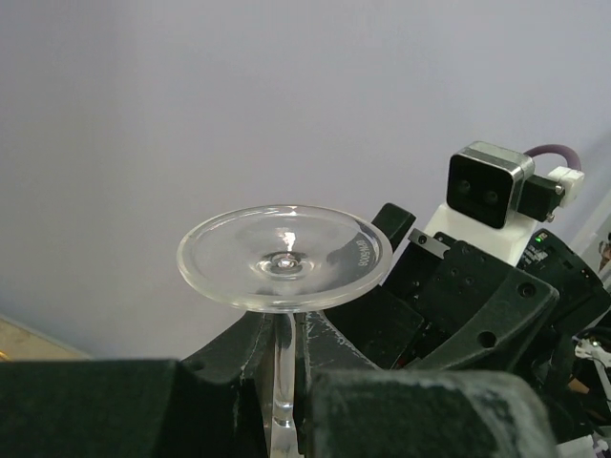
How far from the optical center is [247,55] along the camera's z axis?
53.2 centimetres

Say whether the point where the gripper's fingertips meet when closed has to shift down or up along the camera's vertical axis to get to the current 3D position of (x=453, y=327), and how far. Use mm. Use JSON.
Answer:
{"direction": "down", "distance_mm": 26}

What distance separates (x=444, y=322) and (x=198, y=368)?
162 millimetres

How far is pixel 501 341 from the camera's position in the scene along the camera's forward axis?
0.540 feet

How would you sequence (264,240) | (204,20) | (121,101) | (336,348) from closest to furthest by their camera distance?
(336,348) → (264,240) → (204,20) → (121,101)

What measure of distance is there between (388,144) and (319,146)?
0.107 metres

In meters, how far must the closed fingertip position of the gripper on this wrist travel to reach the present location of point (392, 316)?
0.090

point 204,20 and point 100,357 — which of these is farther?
point 100,357

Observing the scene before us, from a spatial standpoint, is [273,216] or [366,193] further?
[366,193]

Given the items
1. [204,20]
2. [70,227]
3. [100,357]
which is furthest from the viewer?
[100,357]

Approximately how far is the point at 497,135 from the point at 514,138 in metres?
0.026

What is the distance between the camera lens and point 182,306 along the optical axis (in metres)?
0.669

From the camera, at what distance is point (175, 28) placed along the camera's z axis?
1.716 ft

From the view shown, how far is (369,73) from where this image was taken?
21.36 inches

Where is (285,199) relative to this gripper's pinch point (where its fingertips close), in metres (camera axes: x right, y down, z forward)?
(-0.031, -0.077, 0.455)

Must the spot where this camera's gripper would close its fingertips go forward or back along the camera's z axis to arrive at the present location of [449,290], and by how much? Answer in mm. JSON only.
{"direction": "forward", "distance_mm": 56}

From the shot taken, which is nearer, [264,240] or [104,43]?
[264,240]

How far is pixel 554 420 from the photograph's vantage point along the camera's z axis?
26.1 cm

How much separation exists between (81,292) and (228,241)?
0.685 meters

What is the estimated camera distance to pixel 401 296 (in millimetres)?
227

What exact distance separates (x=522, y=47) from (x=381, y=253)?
575 mm

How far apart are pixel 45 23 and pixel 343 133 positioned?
1.517 ft

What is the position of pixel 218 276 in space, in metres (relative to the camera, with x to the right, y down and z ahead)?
(-0.027, 0.013, 0.109)

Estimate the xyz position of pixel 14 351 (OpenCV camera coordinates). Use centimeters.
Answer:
(-49.7, 20.1, 61.8)

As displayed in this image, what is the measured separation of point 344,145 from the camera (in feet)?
1.891

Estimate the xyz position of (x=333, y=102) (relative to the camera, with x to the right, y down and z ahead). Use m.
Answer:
(0.035, -0.194, 0.555)

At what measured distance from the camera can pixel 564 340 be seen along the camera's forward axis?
26.3 cm
